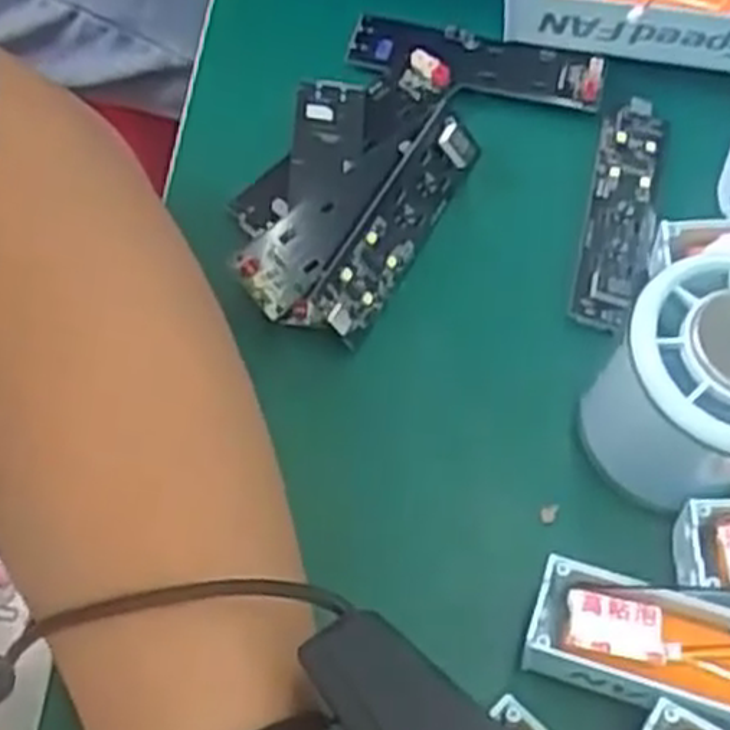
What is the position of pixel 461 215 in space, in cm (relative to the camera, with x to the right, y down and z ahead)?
(3.2, -5.0, 35.9)

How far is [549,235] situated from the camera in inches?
13.82

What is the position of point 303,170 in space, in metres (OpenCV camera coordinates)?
(-0.020, -0.065, 0.359)

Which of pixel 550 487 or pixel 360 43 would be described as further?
pixel 360 43

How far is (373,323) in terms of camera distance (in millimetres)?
340

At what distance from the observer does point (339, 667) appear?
21.4cm

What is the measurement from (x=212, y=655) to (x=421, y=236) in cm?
16.5

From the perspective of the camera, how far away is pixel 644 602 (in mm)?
276

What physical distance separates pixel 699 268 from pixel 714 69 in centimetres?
12.2

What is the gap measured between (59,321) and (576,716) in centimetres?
17.1

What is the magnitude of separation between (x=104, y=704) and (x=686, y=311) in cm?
17.5

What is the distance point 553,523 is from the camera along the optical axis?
1.030 feet

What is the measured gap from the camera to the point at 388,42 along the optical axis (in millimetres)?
381

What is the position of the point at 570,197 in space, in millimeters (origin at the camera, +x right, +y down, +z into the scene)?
(68, -55, 356)

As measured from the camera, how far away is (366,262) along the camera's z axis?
33.8cm

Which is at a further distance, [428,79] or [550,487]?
[428,79]

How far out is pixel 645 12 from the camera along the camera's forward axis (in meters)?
0.35

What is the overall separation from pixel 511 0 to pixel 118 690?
0.26 meters

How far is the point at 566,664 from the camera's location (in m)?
0.28

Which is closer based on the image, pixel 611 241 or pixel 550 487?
pixel 550 487

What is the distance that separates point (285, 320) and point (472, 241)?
0.07m
